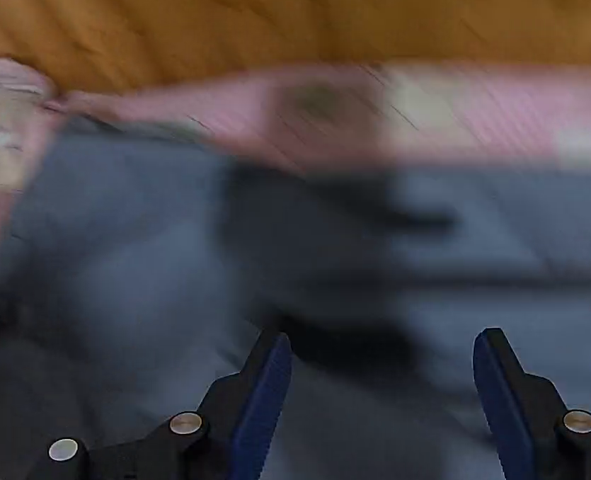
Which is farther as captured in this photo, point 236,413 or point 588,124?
point 588,124

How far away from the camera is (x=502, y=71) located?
0.290 metres

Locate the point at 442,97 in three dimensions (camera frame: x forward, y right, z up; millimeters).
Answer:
(293, 104, 104)

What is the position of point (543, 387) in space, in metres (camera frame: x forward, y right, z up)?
(0.078, 0.051, -0.033)

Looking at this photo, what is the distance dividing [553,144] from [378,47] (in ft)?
0.500

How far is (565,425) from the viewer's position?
65 mm

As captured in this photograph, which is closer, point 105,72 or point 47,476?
point 47,476

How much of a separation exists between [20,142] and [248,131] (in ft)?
0.896

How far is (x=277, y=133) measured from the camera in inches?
12.62

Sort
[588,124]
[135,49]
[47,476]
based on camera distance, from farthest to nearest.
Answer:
[135,49]
[588,124]
[47,476]

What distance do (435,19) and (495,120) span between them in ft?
0.283

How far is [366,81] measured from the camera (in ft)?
1.037

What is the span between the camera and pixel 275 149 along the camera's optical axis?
314 mm

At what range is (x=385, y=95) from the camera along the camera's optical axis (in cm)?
30.5

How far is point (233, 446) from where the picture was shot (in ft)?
0.250

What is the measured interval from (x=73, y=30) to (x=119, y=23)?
0.197 feet

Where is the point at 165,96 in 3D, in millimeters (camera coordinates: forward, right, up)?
(382, -126, 131)

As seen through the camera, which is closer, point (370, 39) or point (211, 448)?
point (211, 448)

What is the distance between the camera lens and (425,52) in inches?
12.05

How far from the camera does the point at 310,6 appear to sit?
28.9 cm

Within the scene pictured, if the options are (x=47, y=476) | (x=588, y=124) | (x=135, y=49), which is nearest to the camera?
(x=47, y=476)

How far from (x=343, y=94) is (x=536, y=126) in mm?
145

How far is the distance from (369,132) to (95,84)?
31.2 cm
